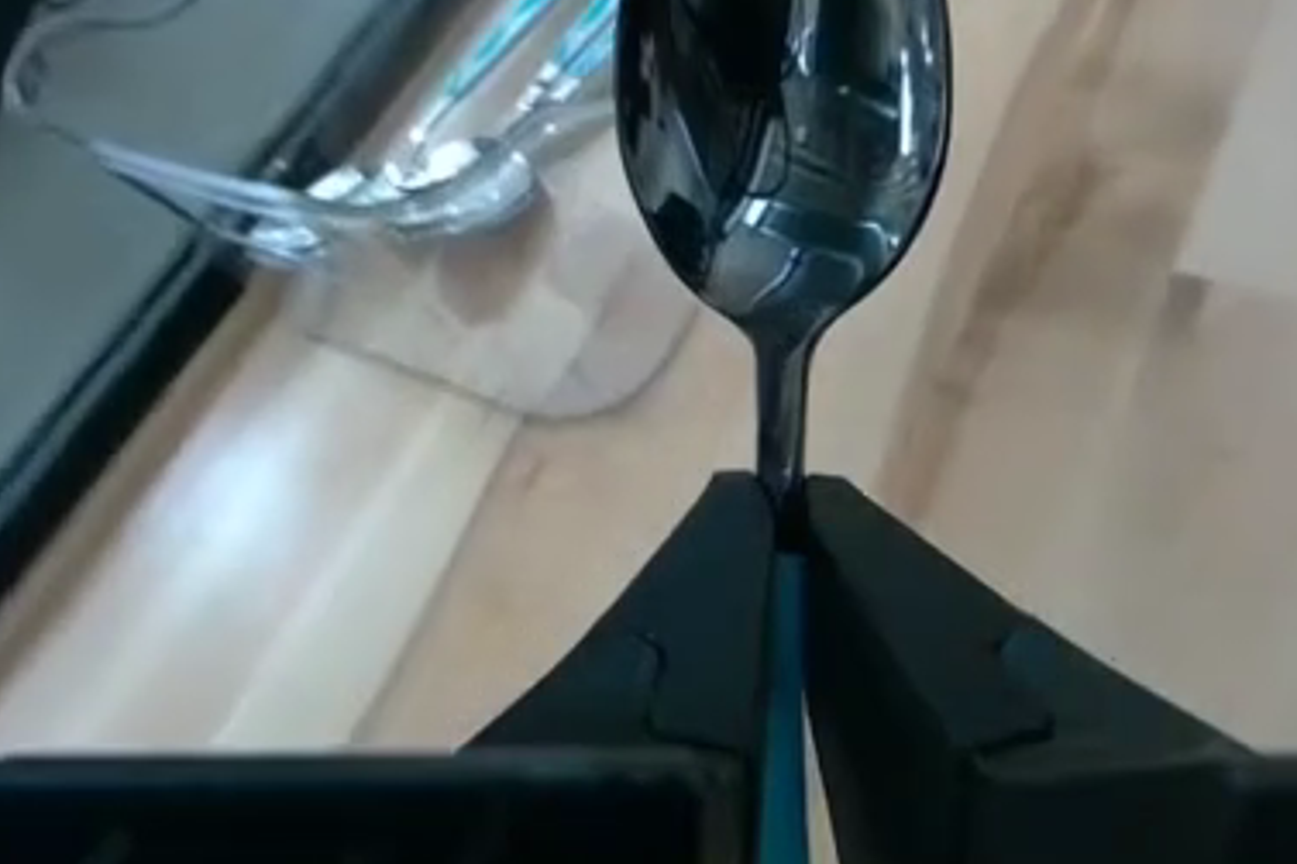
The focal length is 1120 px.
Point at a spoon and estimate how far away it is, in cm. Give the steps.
Pixel: (782, 60)
Edges: (617, 132), (947, 132)
Apparent size = 947 - 617 = 330 px
Physical size ~ 3.3 cm
Depth = focal length * physical size / apparent size = 1120 * 3.3 / 330 = 11.2 cm
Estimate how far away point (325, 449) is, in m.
0.326
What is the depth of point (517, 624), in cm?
27.5
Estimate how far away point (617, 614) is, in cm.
7.5
